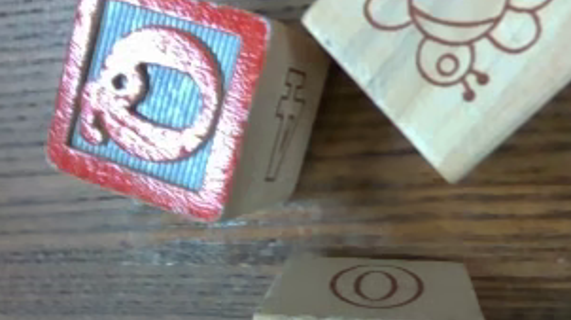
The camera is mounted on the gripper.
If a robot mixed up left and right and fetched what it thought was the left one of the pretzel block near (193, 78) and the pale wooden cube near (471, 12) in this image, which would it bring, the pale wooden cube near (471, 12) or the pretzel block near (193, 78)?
The pale wooden cube.
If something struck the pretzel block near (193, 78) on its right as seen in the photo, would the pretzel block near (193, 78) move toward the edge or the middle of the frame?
The edge.
